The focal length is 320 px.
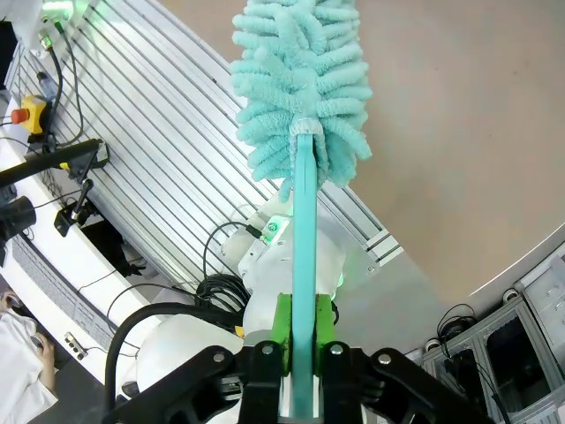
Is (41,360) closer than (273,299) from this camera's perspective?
No

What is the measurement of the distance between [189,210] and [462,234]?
1.629ft

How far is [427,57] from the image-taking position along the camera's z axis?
30.5 centimetres

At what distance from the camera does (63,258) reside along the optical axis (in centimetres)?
65.9

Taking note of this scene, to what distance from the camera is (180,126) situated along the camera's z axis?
56.0cm

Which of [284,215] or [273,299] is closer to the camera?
[273,299]

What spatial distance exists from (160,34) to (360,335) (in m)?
1.591

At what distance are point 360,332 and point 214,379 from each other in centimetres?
164.6

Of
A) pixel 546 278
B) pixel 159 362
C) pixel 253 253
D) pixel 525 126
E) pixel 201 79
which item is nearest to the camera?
pixel 159 362

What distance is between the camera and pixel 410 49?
30.6 centimetres

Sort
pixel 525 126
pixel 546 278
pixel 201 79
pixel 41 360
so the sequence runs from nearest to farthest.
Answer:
pixel 525 126, pixel 201 79, pixel 41 360, pixel 546 278

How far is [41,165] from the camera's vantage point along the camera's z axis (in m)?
0.377

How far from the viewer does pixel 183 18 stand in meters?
0.345

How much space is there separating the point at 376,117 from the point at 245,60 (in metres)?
0.261

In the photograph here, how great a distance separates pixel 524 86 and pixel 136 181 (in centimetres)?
70.4

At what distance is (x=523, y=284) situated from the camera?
1.200m

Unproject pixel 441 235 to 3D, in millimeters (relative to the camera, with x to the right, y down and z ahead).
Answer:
(211, 21, 385)

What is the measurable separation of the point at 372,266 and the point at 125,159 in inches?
21.58

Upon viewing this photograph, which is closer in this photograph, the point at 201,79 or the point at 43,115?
the point at 201,79

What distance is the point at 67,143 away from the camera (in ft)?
2.100

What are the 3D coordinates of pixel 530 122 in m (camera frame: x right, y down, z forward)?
(0.307, -0.120, 0.296)

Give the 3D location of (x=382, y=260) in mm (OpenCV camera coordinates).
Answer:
(188, 76, 572)

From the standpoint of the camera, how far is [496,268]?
38.4cm
